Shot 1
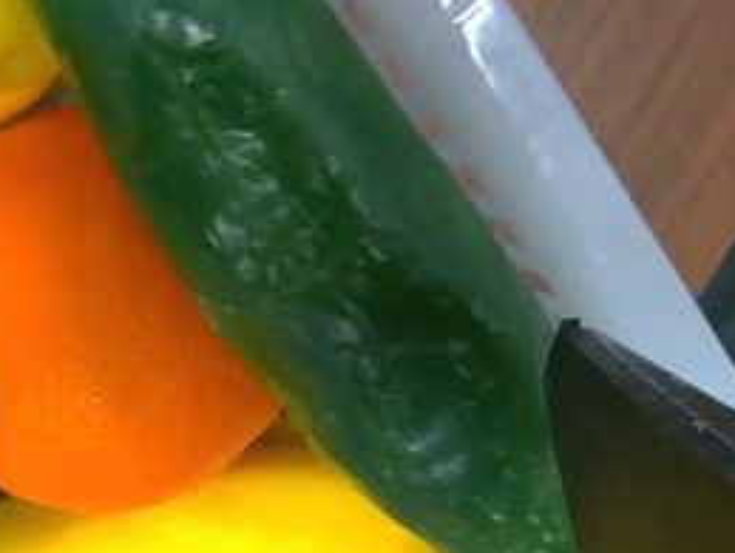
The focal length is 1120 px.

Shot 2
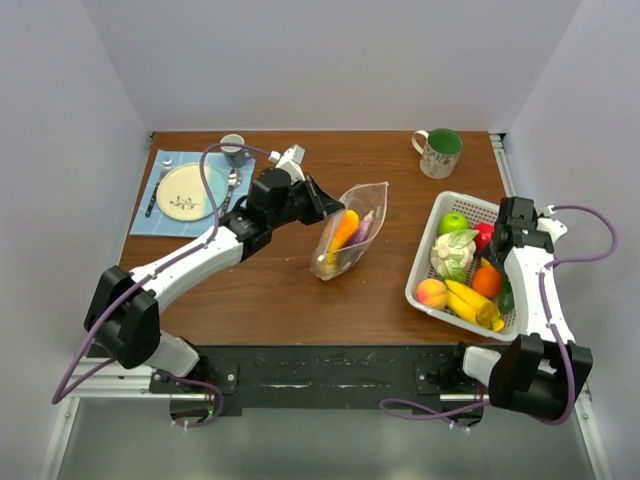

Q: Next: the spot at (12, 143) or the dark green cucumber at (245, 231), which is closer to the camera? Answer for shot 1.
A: The dark green cucumber at (245, 231).
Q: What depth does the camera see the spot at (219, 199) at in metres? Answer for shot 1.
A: About 0.14 m.
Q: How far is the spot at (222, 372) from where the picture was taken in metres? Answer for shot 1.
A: About 0.19 m.
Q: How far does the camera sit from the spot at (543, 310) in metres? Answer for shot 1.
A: About 0.17 m.
